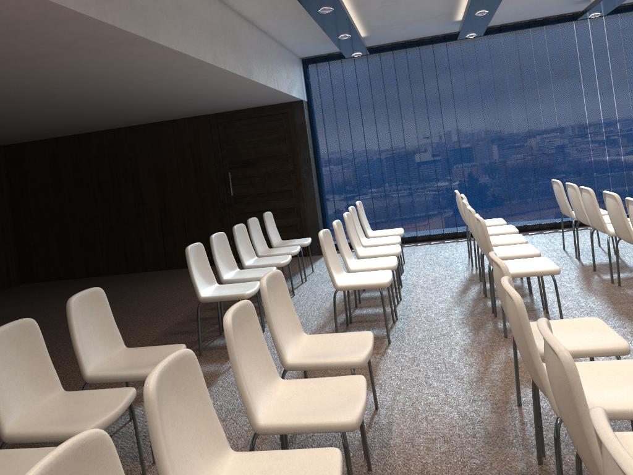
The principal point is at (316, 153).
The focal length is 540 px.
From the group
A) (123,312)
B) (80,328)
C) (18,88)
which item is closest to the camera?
(80,328)

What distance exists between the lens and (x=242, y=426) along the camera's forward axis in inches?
125

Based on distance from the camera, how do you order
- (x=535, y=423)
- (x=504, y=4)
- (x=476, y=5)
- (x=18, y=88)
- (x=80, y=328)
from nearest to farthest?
(x=535, y=423) < (x=80, y=328) < (x=18, y=88) < (x=476, y=5) < (x=504, y=4)

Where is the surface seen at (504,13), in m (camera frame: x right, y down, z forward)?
(2.57, -1.92, 7.41)

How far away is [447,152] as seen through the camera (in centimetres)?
833

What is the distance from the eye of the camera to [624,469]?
3.12ft

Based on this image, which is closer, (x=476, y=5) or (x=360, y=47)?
(x=476, y=5)

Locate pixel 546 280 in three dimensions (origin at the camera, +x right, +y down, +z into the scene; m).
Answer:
(2.31, 1.27, 5.43)

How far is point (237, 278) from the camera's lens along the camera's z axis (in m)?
5.18

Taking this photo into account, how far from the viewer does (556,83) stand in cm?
803

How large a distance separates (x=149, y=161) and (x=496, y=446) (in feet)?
24.5

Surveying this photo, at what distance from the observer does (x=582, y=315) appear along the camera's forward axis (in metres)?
4.30

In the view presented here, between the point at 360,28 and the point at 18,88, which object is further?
the point at 360,28

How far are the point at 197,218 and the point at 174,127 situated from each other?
5.06ft

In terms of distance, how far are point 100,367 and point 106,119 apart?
208 inches

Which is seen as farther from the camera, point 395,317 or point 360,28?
point 360,28

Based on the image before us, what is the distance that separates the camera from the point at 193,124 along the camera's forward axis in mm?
8872

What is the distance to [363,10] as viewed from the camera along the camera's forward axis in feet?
20.8

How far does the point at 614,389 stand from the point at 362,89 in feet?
22.1

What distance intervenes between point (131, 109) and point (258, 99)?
1.75 m

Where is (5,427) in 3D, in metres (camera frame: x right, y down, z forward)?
(-1.38, 1.22, 2.42)

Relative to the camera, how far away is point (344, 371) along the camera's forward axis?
12.5 ft

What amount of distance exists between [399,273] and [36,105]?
431 cm
